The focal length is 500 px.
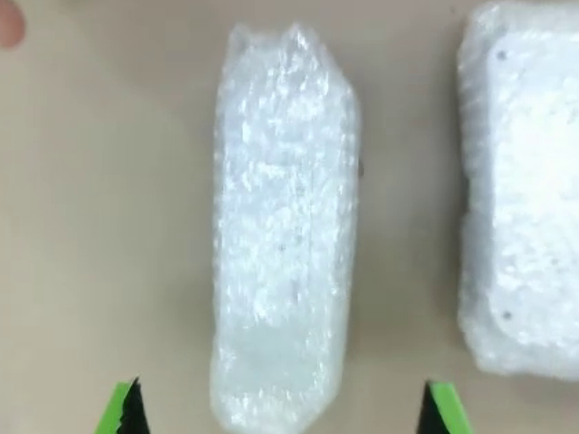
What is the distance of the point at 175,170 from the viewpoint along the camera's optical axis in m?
0.28

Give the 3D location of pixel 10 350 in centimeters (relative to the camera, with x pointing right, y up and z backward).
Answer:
(-20.6, -9.7, -31.9)

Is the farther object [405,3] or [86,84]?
[86,84]

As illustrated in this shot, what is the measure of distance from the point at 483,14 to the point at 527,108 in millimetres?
47

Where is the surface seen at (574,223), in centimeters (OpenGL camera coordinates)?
(12.4, -0.1, -19.3)

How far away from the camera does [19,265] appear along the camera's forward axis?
0.31 meters

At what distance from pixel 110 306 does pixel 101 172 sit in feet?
0.28

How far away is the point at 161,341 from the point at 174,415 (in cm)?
5.2

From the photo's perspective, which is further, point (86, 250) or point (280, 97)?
point (86, 250)

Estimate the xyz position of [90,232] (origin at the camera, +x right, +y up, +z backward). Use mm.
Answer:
(-124, -8, -295)

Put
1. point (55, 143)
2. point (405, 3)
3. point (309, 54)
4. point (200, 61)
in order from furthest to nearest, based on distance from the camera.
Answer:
point (55, 143) → point (200, 61) → point (405, 3) → point (309, 54)

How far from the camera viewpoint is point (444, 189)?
9.98 inches

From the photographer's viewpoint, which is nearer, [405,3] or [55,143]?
[405,3]

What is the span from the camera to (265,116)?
0.19m

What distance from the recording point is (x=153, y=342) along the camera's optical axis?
0.29 m

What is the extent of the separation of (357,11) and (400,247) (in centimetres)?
12.8

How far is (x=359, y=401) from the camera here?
0.27m

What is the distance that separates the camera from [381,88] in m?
0.26

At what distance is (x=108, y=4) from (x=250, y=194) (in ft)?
0.59

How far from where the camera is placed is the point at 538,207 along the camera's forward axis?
19.6 centimetres

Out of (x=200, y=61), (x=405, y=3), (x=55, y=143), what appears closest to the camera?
(x=405, y=3)

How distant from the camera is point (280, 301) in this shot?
196mm

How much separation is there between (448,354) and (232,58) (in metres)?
0.19
